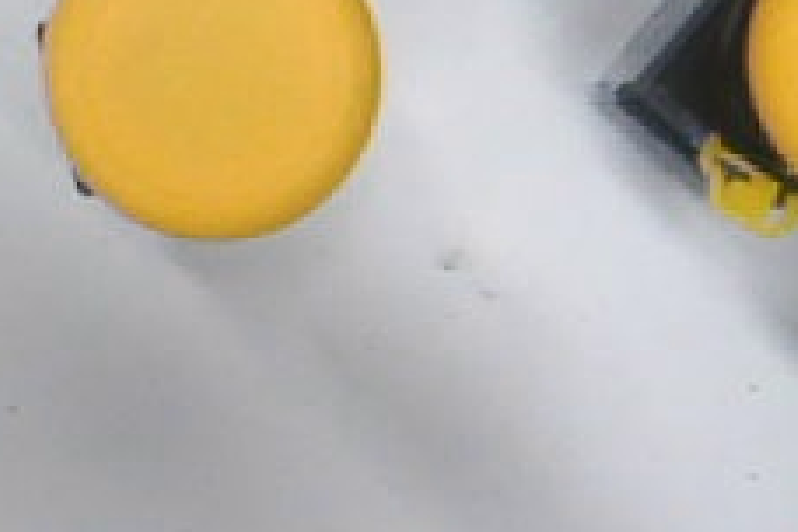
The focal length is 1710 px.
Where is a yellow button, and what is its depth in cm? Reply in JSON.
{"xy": [211, 40], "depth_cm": 19.0}
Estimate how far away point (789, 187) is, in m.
0.23
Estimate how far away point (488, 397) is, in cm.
27.2
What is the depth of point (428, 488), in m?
0.27
